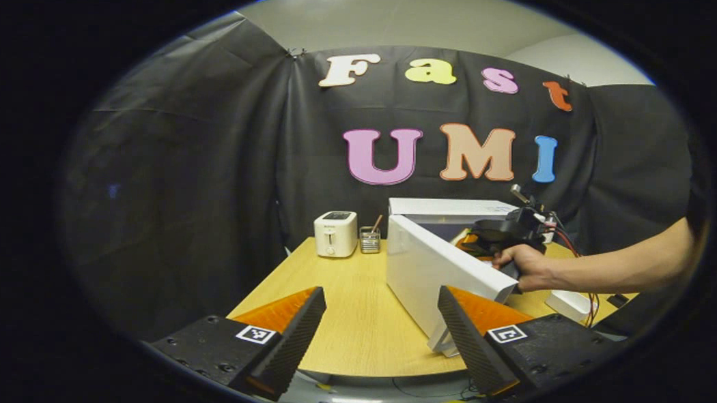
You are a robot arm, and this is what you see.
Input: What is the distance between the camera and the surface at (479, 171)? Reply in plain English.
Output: The surface at (479, 171) sits about 799 mm away.
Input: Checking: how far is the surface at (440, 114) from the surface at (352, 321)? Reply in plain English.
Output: approx 868 mm
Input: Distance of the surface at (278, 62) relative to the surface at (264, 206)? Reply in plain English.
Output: About 741 mm, straight-line.
